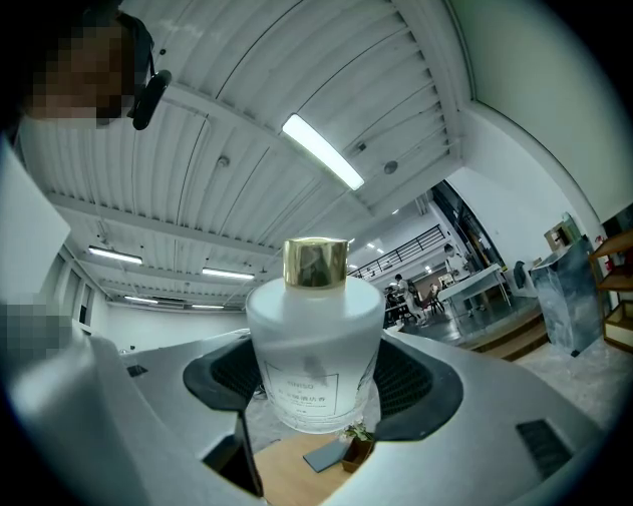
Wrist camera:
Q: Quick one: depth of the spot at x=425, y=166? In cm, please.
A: 214.4 cm.
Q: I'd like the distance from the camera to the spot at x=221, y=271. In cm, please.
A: 305.5 cm.
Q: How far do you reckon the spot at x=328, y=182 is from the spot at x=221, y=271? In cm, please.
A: 288.4 cm.
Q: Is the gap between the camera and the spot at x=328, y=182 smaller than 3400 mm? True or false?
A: True.
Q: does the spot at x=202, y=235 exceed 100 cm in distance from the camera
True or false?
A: True.
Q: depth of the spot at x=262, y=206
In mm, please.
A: 2254 mm.
